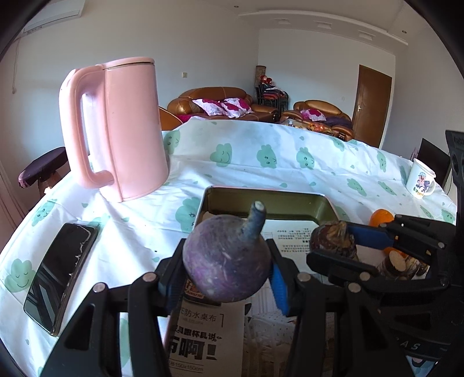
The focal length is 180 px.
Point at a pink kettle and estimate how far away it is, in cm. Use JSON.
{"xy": [121, 127], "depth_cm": 19.6}
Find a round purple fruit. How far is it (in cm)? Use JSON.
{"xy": [226, 261], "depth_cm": 7.6}
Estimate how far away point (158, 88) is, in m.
2.06
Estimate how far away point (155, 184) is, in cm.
27.3
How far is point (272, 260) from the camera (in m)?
0.09
